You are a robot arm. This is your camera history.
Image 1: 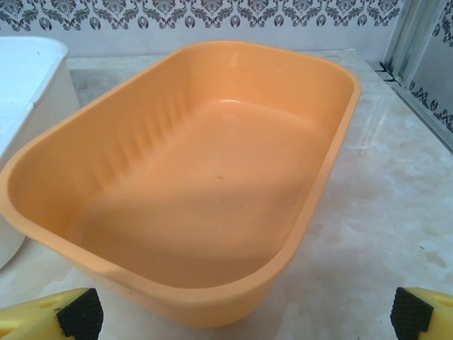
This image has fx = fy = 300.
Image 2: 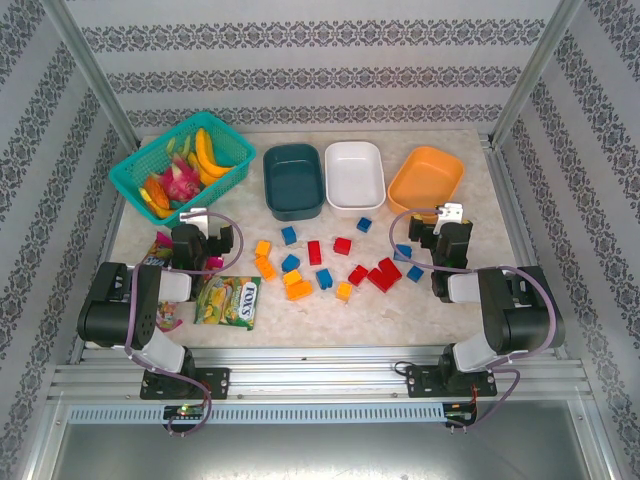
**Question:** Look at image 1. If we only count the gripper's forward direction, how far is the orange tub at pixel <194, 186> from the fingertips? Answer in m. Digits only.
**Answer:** 0.150

